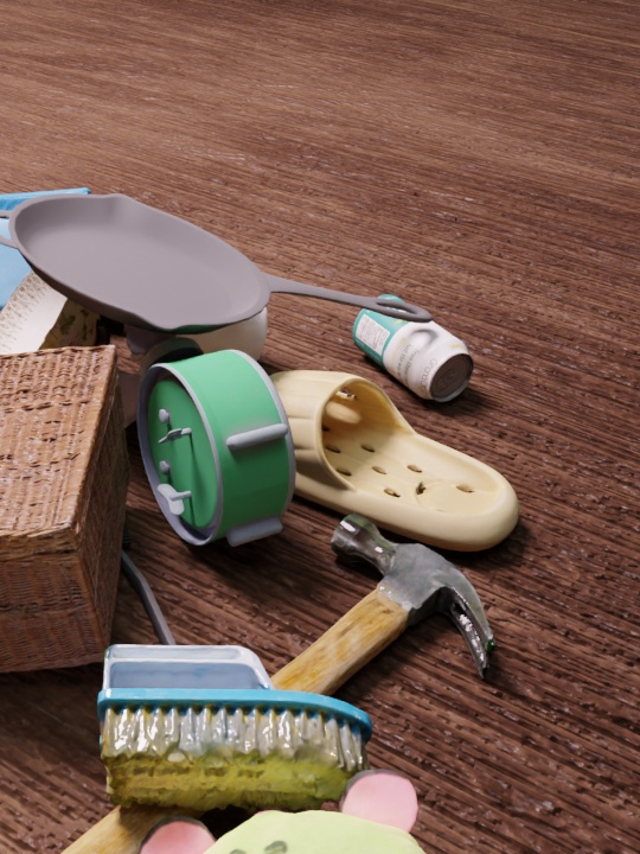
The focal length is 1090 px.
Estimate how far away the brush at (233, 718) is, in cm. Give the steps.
Edge pixels: (98, 725), (371, 728)
Actual span across the line of sight ≈ 13.7 cm
Apparent span = √((371 − 98)² + (728 − 725)²) = 273 px
Distance = focal length × actual span / apparent span = 1090 × 13.7 / 273 = 54.7 cm
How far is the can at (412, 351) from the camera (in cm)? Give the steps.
Edge pixels: (360, 312), (466, 387)
Actual span across the line of sight ≈ 10.7 cm
Apparent span = √((466 − 360)² + (387 − 312)²) = 130 px
Distance = focal length × actual span / apparent span = 1090 × 10.7 / 130 = 89.7 cm
